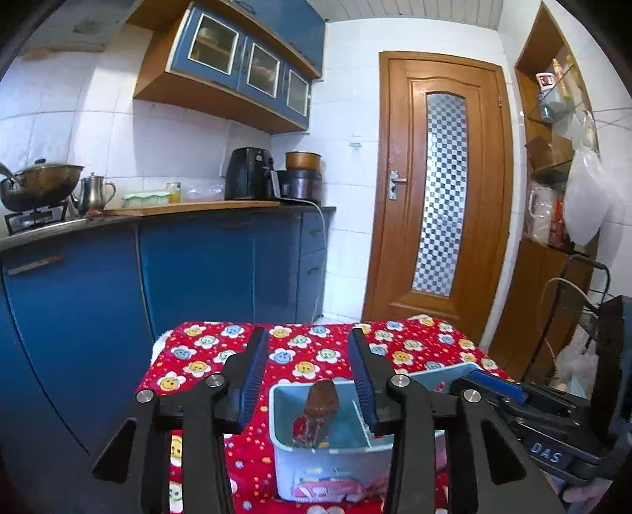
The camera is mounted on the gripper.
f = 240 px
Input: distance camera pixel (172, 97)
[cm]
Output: About 76.8 cm
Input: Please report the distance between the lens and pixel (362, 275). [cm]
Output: About 158.7 cm
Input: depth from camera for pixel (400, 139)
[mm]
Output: About 1265 mm
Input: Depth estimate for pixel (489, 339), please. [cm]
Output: About 121.4 cm
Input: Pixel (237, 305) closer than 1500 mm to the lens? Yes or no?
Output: Yes
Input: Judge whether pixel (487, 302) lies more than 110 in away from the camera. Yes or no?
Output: No
